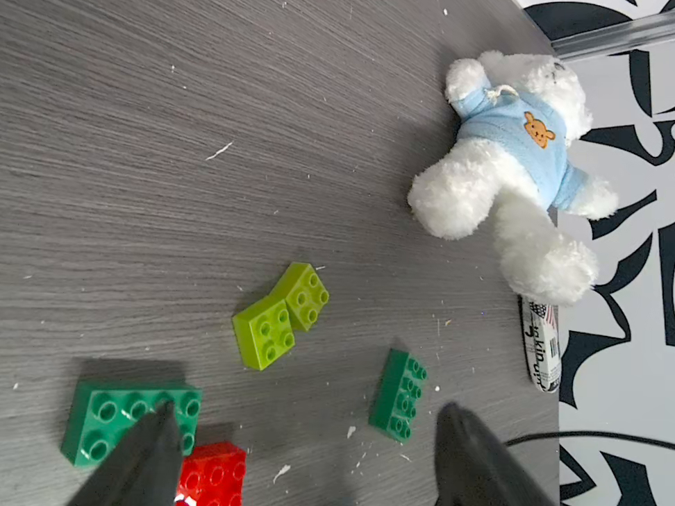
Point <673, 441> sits 76.2 centimetres from the camera.
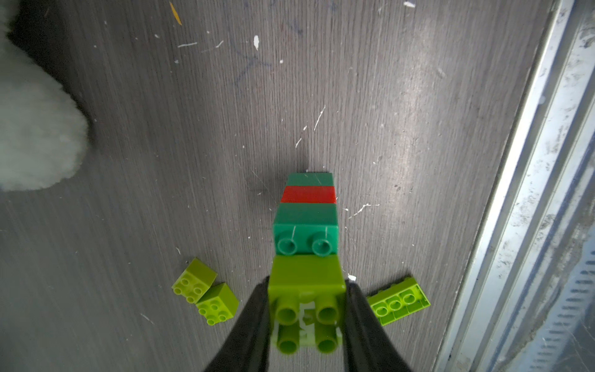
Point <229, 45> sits 16.5 centimetres from the camera.
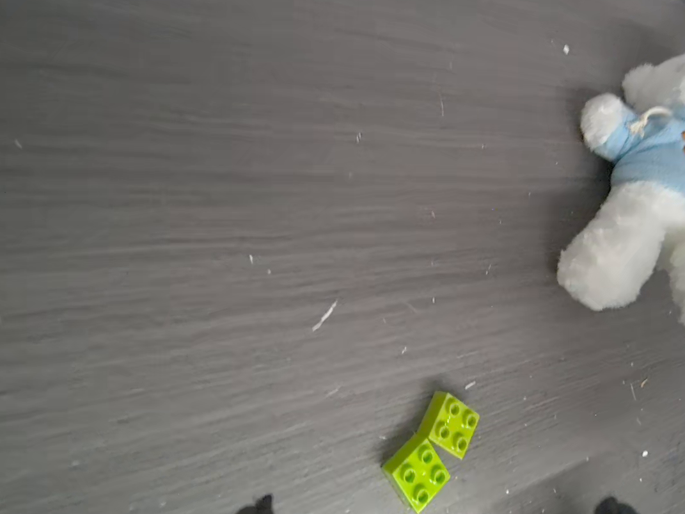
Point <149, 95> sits 28.8 centimetres from the camera.
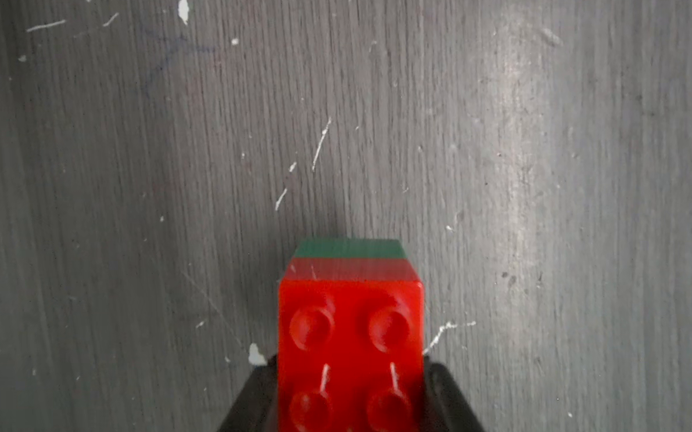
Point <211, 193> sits 16.0 centimetres from the camera.
